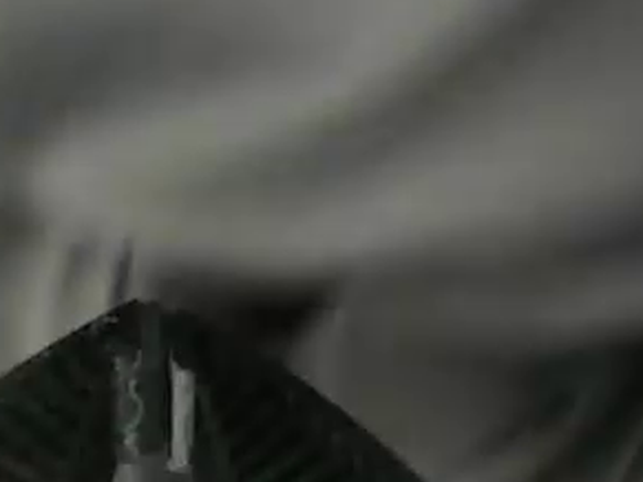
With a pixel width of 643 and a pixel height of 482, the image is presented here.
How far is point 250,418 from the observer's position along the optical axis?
11.2cm

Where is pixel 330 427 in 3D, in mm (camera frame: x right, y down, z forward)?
(1, 20, 111)

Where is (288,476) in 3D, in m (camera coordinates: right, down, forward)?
(-0.003, 0.024, 0.103)

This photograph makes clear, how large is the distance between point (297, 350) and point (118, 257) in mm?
29

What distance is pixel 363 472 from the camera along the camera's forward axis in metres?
0.104

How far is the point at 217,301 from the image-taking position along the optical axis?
140mm

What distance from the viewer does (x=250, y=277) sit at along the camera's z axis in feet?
0.456

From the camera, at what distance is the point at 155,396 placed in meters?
0.122

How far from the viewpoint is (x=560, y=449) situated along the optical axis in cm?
15.4

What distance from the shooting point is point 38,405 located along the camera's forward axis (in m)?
0.107

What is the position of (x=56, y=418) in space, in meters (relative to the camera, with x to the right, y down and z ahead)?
(-0.028, 0.019, 0.106)

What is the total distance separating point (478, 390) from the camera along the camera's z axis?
0.149m

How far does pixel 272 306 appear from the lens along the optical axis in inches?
5.57
